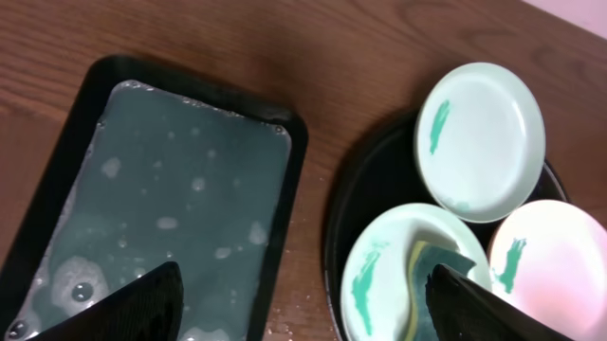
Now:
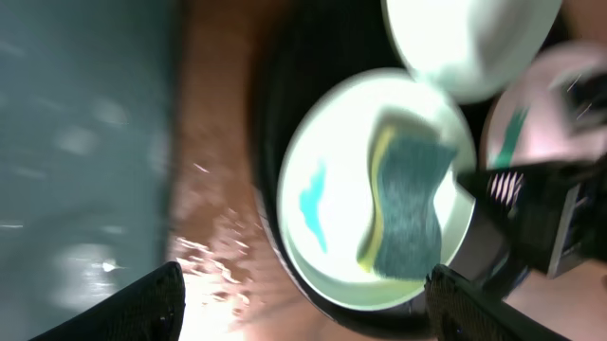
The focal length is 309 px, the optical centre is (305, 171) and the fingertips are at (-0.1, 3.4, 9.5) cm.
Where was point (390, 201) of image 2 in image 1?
[422, 296]
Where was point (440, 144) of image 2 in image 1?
[460, 254]
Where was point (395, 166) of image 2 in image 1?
[425, 267]
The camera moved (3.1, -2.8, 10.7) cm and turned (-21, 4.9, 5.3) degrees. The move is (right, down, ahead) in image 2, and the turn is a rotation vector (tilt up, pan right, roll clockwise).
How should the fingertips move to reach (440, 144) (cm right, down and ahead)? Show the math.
Match in image 1: (460, 254)
Lens distortion: small, but the shift is too small to rely on once the turn is undone
Depth by eye ≈ 25.5 cm
Right of the camera = (x - centre x) × depth / focal length = (440 - 305) × 25.5 / 309 = 11.1 cm
Down from the camera = (y - centre y) × depth / focal length = (144 - 171) × 25.5 / 309 = -2.2 cm
From the fingertips = (right, down, depth) - fingertips = (11.1, -2.2, 25.5) - (-0.1, 3.4, 9.5) = (11.2, -5.6, 16.0) cm
Would the fingertips close on that exact spot? no
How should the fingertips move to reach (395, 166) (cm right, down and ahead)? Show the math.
Match in image 1: (425, 267)
Lens distortion: small, but the shift is too small to rely on once the turn is undone
Depth by eye ≈ 24.1 cm
Right of the camera = (x - centre x) × depth / focal length = (395 - 305) × 24.1 / 309 = 7.0 cm
Down from the camera = (y - centre y) × depth / focal length = (166 - 171) × 24.1 / 309 = -0.4 cm
From the fingertips = (right, down, depth) - fingertips = (7.0, -0.4, 24.1) - (-0.1, 3.4, 9.5) = (7.1, -3.8, 14.6) cm
Would the fingertips close on that exact spot? no
